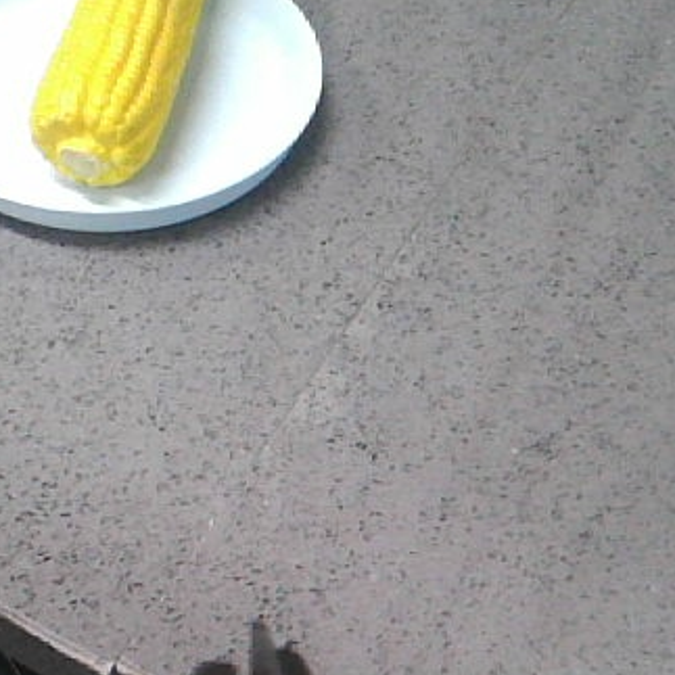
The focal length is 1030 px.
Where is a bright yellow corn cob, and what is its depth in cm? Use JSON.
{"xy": [113, 72], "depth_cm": 39.5}
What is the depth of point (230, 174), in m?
0.423
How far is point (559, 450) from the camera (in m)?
0.363
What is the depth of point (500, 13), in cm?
50.6
